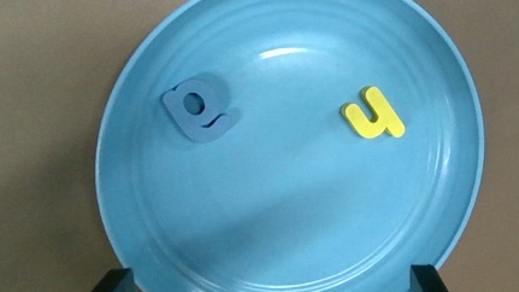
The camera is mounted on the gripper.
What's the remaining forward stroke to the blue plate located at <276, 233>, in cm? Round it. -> 9 cm.
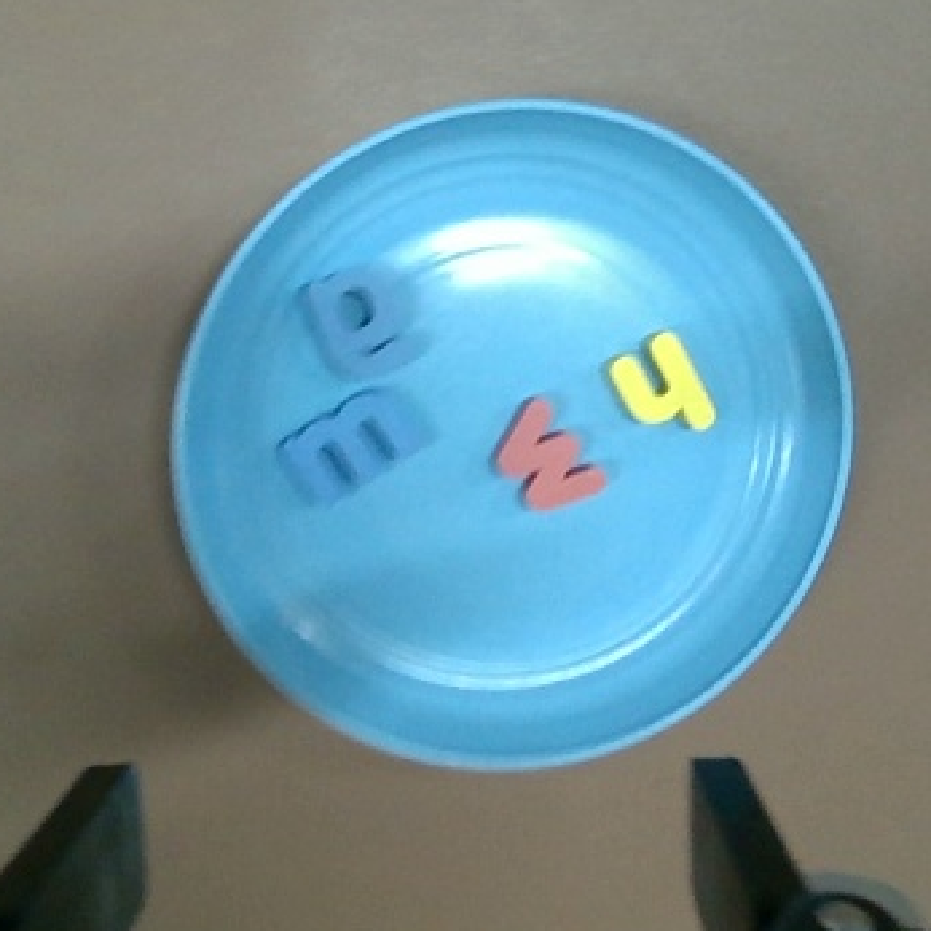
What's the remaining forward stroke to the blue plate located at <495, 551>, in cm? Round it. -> 16 cm.
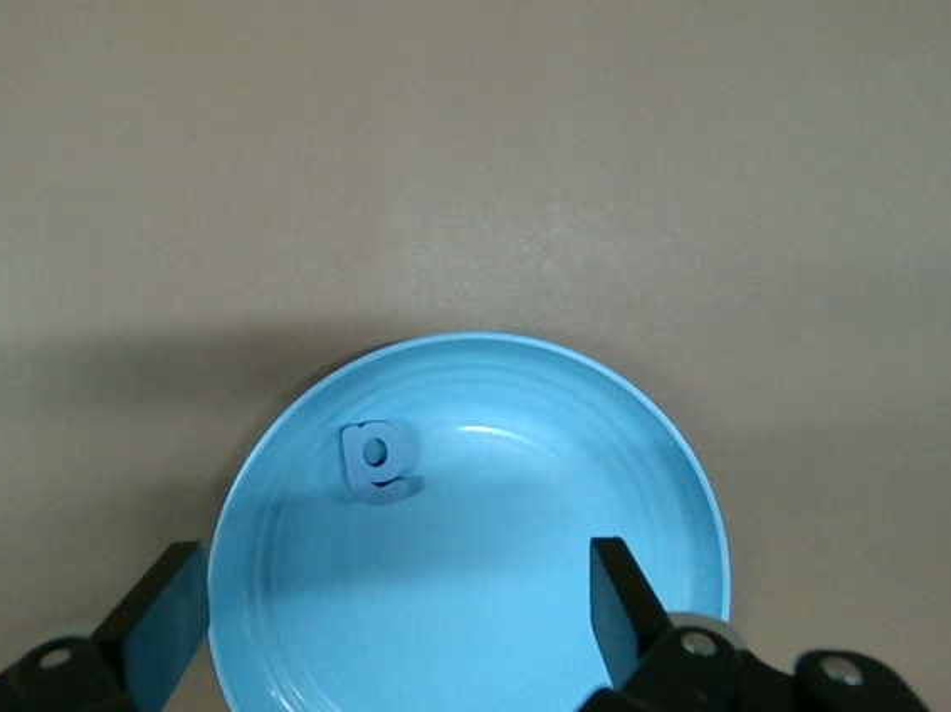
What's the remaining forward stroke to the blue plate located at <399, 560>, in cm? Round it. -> 9 cm.
